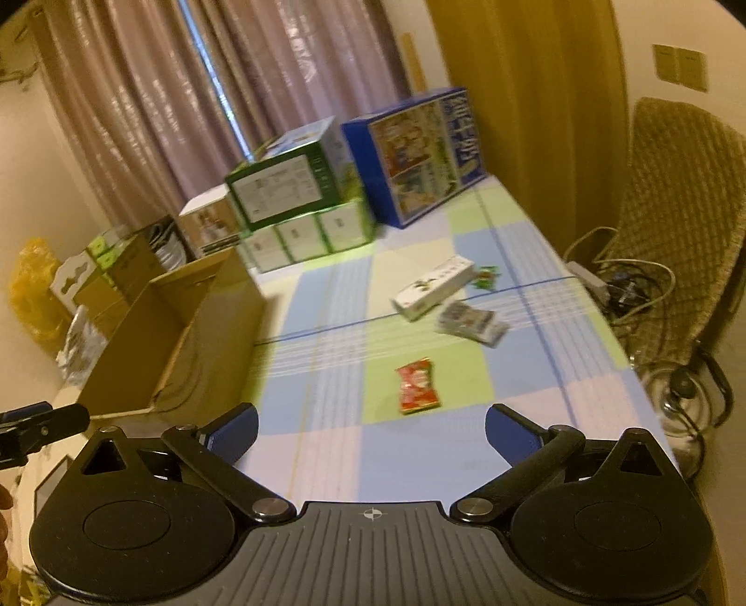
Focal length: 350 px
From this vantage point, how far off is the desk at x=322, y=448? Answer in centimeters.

The camera is 37.4 centimeters from the desk at x=322, y=448.

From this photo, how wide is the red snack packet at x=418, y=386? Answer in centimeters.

3.8 centimeters or so.

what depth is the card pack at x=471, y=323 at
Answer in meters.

0.416 meters, roughly.

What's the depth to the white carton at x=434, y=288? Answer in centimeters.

Somewhere near 47.8 centimeters.

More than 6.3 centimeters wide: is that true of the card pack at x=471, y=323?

No

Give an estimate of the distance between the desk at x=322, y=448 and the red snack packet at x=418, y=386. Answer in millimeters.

It's about 129 millimeters.

